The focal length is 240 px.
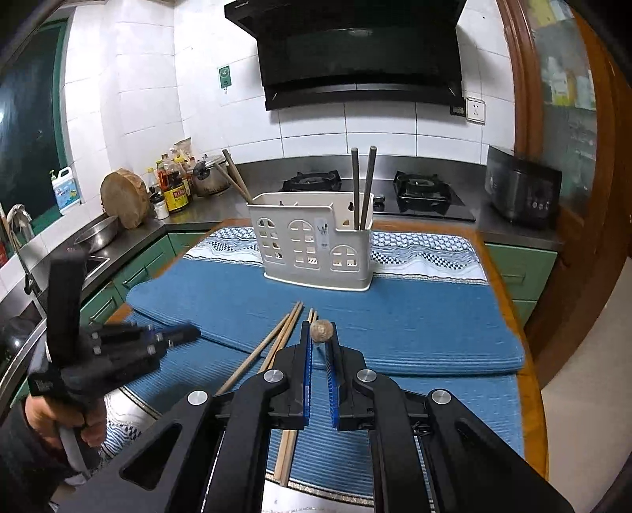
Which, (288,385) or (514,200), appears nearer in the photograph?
(288,385)

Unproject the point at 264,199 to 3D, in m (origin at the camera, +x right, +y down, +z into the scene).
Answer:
(-0.089, -0.121, 0.409)

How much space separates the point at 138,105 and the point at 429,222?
145.5cm

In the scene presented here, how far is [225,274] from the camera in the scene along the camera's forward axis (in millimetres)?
467

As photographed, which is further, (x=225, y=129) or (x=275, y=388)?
(x=225, y=129)

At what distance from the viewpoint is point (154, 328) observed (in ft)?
0.65

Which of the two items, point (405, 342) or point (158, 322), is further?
point (158, 322)

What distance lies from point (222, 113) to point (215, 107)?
6.6 centimetres

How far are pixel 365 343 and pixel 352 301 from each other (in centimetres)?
8.5

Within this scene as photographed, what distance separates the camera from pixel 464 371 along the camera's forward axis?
0.23 metres

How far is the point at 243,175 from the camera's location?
1230 millimetres

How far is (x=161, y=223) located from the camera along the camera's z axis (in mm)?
914

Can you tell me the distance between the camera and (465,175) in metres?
0.92

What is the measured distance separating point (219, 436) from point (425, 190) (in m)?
0.91

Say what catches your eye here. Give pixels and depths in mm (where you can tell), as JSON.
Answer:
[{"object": "wooden chopstick seen end-on", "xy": [322, 330], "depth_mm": 108}, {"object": "stove", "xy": [371, 189]}, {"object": "rice cooker", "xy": [521, 193]}]

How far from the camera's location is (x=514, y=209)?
1.879 feet

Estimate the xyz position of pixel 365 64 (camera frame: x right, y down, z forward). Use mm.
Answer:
(208, -839, 722)

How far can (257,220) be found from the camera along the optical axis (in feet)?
1.24
